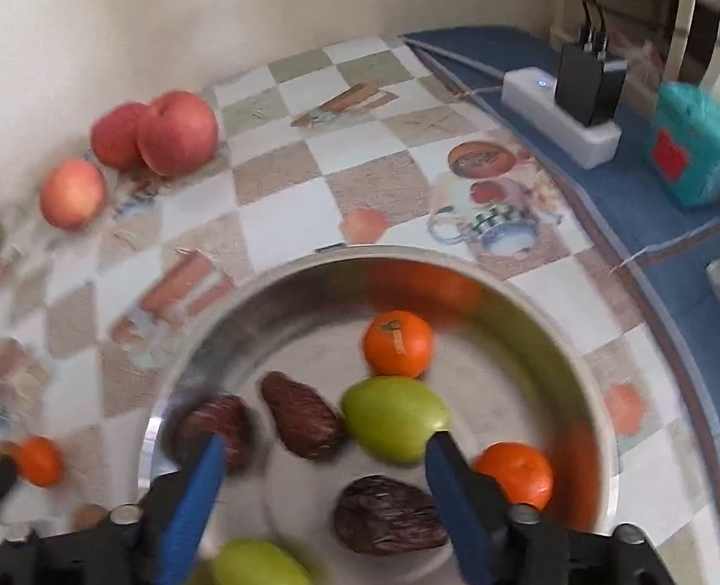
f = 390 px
Quick check: how far is the point at (269,552) from the point at (258,39)?
Options: 40 inches | 5 inches | 9 inches | 20 inches
20 inches
I want to know how far the point at (434,521) is from the camera.
Options: 6 inches | 9 inches | 4 inches
6 inches
how far is the point at (167,346) from the point at (567,479) in real life
Options: 5 inches | 18 inches | 31 inches | 10 inches
10 inches
In this picture, how far from the camera is the point at (269,552)?
Options: 17 inches | 10 inches | 6 inches
6 inches
What's the additional depth of the point at (445,280) compared with the point at (567,479)? Answer in inches. No need to be exact.
2 inches
Distance of the point at (258,39) from the lens?
Options: 15 inches | 25 inches
15 inches
